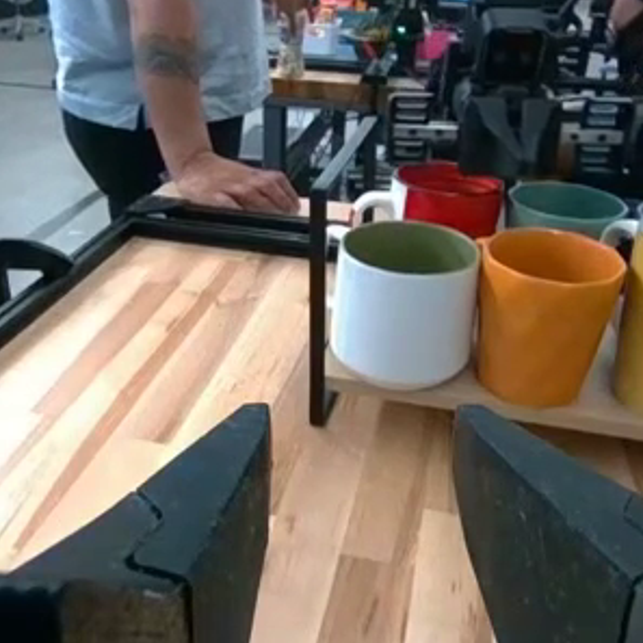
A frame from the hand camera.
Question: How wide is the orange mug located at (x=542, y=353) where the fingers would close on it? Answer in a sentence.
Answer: A grasp on the orange mug located at (x=542, y=353) requires a jaw opening of about 7.6 cm.

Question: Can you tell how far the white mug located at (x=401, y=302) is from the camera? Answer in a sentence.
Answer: Seen from the camera, the white mug located at (x=401, y=302) lies at a depth of 44.5 cm.

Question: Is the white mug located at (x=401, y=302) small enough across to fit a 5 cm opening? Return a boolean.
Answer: False

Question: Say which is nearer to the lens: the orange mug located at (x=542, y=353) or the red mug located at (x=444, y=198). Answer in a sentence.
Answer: Checking the orange mug located at (x=542, y=353) against the red mug located at (x=444, y=198), the one with less depth is the orange mug.

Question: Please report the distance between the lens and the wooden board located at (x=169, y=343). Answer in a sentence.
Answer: From where the picture was taken, the wooden board located at (x=169, y=343) is about 61.7 cm away.

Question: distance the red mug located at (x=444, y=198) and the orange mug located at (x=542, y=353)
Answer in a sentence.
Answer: The orange mug located at (x=542, y=353) lies at a distance from the red mug located at (x=444, y=198) of about 14.4 cm.

